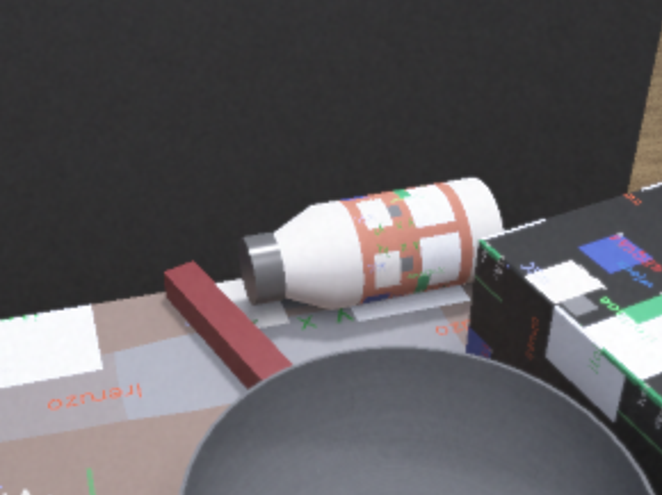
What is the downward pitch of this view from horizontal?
36°

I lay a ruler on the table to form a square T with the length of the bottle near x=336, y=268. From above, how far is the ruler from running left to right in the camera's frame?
70°

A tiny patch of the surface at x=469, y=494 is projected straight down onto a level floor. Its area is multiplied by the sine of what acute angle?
46°

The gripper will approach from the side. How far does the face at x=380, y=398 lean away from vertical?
18°

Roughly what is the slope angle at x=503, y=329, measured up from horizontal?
90°

